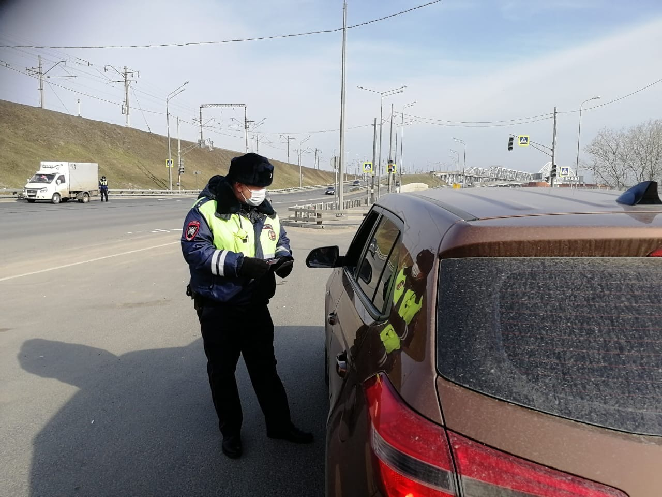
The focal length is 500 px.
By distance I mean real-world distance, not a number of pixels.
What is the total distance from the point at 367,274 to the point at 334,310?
51cm

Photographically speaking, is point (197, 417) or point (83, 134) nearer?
point (197, 417)

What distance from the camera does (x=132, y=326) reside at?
605cm

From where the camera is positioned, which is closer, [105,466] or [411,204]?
[411,204]

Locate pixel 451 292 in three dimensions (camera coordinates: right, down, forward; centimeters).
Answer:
(36, 13, 147)

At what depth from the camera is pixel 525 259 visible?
1.47m

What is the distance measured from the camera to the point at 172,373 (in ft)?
14.9

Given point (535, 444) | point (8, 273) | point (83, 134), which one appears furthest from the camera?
point (83, 134)

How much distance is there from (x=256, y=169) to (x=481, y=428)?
2.24 meters

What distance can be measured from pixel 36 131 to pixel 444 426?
82151mm

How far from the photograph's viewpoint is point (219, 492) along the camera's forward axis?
110 inches

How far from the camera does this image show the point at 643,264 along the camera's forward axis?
1429mm

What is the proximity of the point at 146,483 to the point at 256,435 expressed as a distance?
794 mm

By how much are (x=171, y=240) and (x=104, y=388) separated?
35.4 ft

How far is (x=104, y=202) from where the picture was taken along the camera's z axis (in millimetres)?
35844

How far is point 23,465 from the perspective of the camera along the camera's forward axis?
303 centimetres

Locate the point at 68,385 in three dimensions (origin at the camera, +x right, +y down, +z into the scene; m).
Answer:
(-2.24, 1.17, 4.24)

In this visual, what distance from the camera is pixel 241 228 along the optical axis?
3.13 metres

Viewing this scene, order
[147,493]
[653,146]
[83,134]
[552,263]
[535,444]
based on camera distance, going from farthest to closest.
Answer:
[83,134] > [653,146] > [147,493] > [552,263] > [535,444]

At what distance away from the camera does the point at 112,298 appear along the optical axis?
24.4ft

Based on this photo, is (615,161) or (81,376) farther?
(615,161)

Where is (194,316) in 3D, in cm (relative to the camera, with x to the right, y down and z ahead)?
(-180, 89, 655)

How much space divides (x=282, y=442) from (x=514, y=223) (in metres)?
2.46
